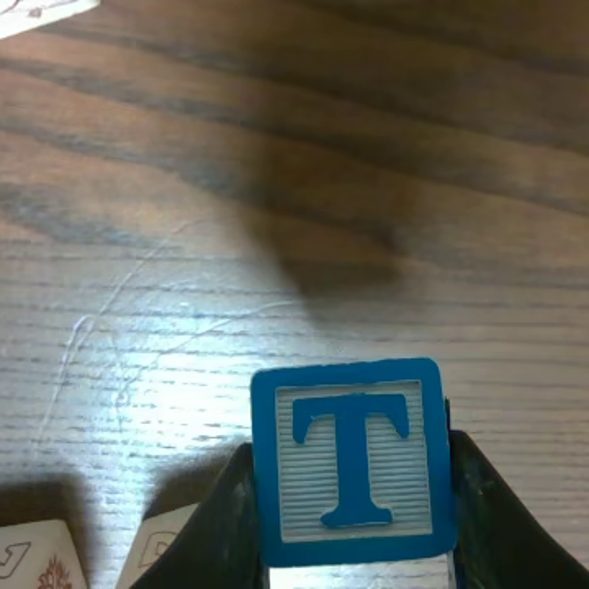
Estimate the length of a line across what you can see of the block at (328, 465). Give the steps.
Real size ≈ 3.0 cm
Opposite edges: (256, 471), (449, 455)
Size in the image = √((449 − 256)² + (471 − 455)²) = 194 px
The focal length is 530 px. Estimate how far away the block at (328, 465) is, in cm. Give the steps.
Distance from the camera = focal length × real size / size in the image = 530 × 3.0 / 194 = 8.2 cm
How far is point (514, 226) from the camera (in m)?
0.138
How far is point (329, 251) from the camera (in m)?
0.135
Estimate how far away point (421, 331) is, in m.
0.143
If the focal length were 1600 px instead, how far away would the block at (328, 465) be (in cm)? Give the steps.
Distance from the camera = focal length × real size / size in the image = 1600 × 3.0 / 194 = 24.7 cm
